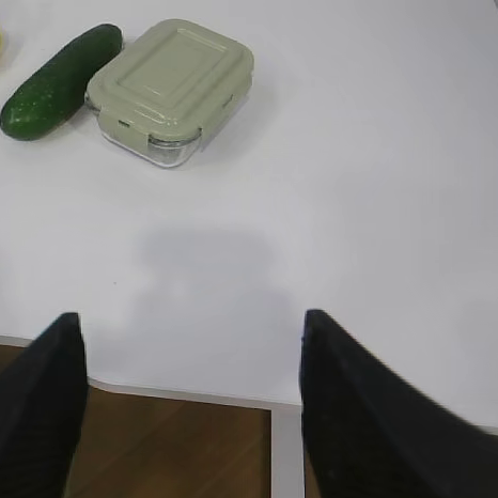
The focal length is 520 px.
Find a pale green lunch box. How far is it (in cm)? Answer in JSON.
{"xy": [171, 88], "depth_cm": 42.1}
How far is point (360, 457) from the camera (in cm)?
8.3
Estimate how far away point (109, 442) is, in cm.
107.5
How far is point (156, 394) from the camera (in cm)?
34.3
